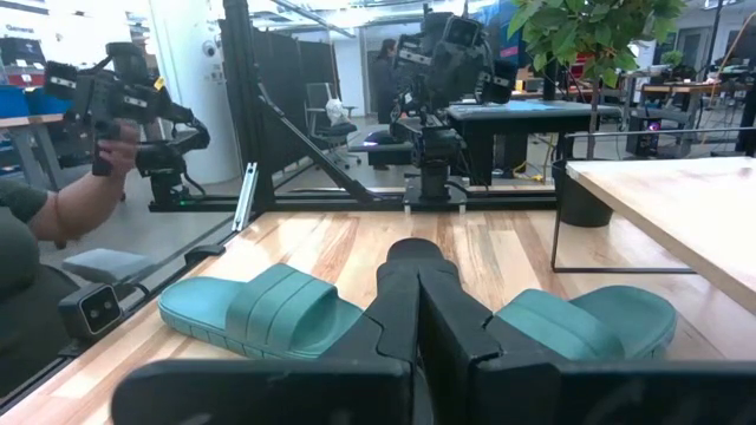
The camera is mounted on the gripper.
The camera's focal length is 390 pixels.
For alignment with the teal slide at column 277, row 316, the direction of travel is left.
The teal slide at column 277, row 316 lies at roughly 14.2 inches from the camera.
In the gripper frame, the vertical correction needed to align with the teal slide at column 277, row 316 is 6.4 inches down.
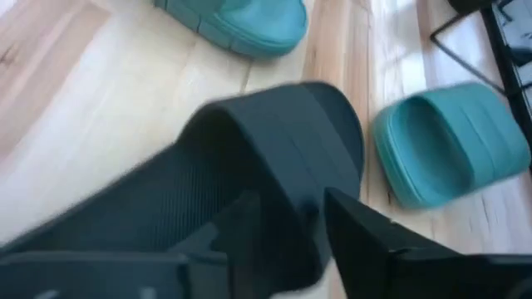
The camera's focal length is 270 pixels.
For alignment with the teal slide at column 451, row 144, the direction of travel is right.
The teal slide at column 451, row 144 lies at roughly 8.7 inches from the camera.
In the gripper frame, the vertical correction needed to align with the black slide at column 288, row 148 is 0.6 inches up.
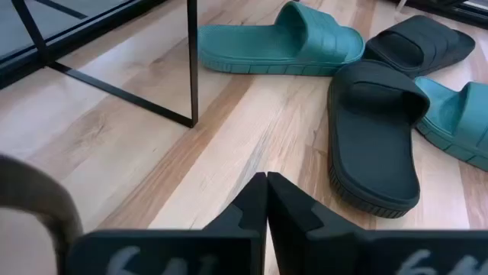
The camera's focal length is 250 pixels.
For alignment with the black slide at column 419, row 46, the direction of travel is right.
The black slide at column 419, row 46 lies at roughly 14.0 inches from the camera.
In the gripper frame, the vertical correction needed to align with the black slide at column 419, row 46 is 2.5 inches up.
